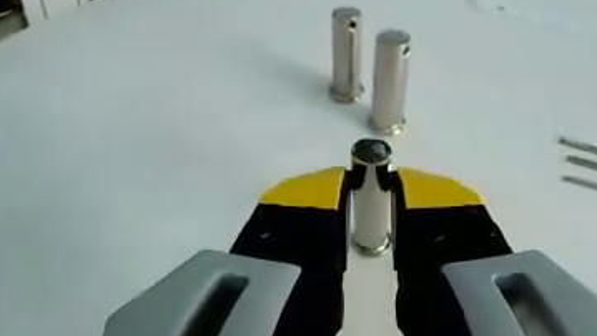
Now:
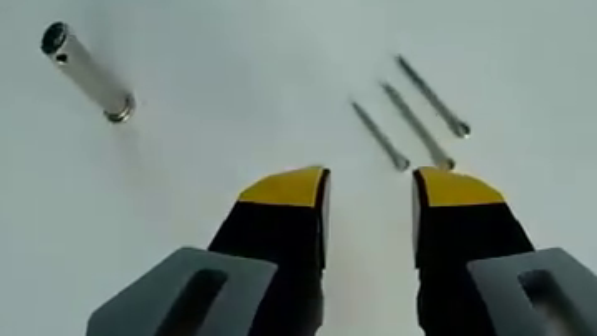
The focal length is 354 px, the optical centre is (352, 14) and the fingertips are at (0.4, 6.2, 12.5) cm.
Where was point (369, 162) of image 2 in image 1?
[596, 208]
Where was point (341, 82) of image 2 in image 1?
[548, 169]
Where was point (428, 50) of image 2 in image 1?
[570, 127]
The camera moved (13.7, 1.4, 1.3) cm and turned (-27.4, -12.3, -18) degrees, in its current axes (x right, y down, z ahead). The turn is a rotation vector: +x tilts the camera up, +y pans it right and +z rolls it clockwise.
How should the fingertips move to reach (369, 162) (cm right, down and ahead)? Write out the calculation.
In image 1: (596, 208)
Lens distortion: too large to triangulate
Estimated depth ≈ 14.2 cm
Right of the camera ≈ 0.7 cm
Down from the camera ≈ 6.3 cm
Offset = (right, down, depth) − fingertips = (0.7, 6.3, 14.2) − (0.4, 6.2, 12.5) = (0.3, 0.1, 1.7) cm
Is that point where the fingertips would close? no
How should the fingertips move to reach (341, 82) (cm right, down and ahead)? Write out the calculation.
In image 1: (548, 169)
Lens distortion: too large to triangulate
Estimated depth ≈ 16.4 cm
Right of the camera = (x − centre x) × depth ÷ focal length = (341 − 352) × 16.4 ÷ 354 = -0.5 cm
Down from the camera = (y − centre y) × depth ÷ focal length = (82 − 14) × 16.4 ÷ 354 = 3.2 cm
Offset = (right, down, depth) − fingertips = (-0.5, 3.2, 16.4) − (0.4, 6.2, 12.5) = (-0.9, -3.0, 3.9) cm
Is that point where the fingertips would close? no
